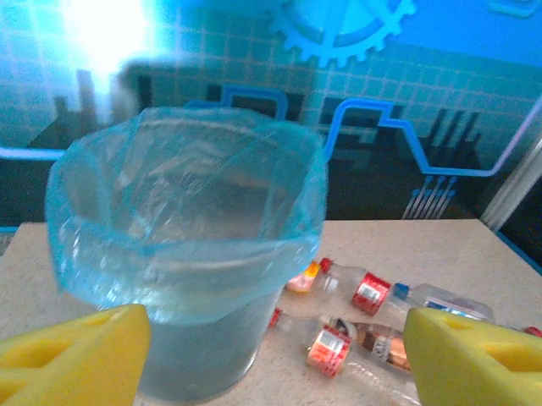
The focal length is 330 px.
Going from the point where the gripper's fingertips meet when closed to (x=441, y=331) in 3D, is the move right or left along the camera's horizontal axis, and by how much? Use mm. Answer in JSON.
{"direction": "right", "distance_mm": 37}

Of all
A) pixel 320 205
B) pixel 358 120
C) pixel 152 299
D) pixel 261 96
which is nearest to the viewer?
pixel 152 299

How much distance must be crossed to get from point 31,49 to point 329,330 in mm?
580

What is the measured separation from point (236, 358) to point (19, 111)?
1.608 ft

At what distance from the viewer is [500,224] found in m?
0.894

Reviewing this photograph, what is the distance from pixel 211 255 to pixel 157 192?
0.243m

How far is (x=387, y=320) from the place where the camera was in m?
0.579

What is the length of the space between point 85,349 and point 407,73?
68.2 cm

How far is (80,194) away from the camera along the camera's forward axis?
0.310 metres

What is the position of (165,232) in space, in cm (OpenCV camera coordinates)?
(-14.9, 4.2, 46.5)

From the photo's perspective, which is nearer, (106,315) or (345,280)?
(106,315)

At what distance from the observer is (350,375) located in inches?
18.59

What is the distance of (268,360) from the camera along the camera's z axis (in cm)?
48.2

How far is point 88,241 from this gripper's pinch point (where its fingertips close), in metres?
0.195

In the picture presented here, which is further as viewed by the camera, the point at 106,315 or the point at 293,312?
the point at 293,312

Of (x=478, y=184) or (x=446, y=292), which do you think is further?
(x=478, y=184)

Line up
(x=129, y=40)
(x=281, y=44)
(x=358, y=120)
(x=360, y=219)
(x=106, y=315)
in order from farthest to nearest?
1. (x=360, y=219)
2. (x=358, y=120)
3. (x=281, y=44)
4. (x=129, y=40)
5. (x=106, y=315)

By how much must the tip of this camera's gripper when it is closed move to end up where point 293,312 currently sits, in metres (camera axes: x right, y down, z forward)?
(0.037, 0.153, 0.467)

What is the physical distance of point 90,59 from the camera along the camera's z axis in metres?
0.485

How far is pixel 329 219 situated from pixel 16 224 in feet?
2.118

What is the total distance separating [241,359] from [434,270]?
506 millimetres

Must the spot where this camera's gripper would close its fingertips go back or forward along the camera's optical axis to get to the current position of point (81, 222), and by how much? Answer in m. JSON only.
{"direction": "forward", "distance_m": 0.151}

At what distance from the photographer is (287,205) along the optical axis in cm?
39.5

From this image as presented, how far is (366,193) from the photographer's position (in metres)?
0.772

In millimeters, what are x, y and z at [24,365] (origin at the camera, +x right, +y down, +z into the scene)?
(-50, 33, 67)

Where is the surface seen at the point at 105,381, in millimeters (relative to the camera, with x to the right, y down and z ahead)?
(-36, 39, 71)

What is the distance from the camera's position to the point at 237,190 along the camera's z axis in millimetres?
457
